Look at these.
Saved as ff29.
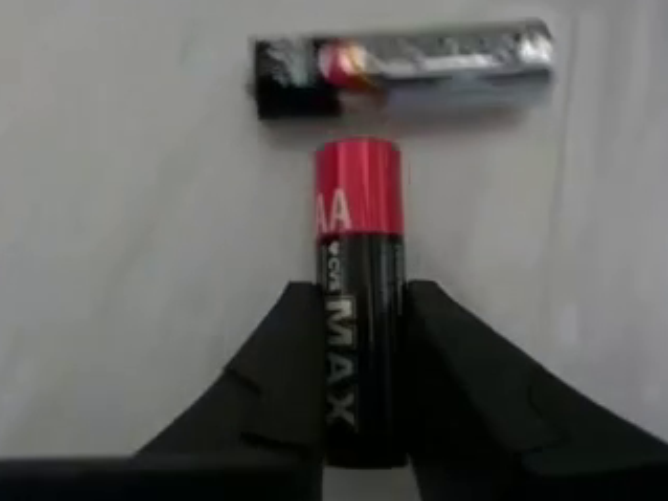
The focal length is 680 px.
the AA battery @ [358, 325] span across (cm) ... 1.2
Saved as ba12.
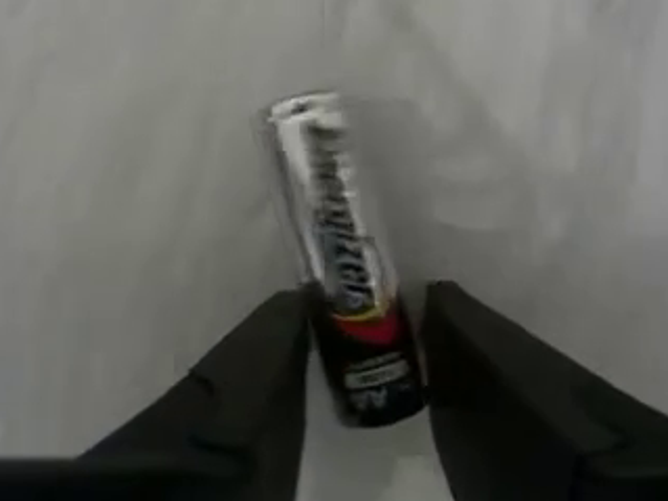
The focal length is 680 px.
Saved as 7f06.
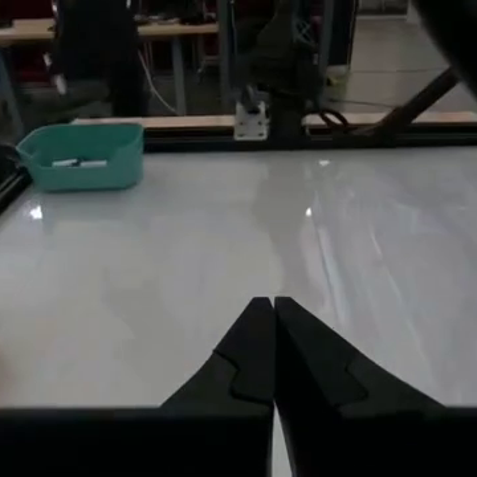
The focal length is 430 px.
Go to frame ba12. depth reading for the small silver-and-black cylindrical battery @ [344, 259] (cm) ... 9.2
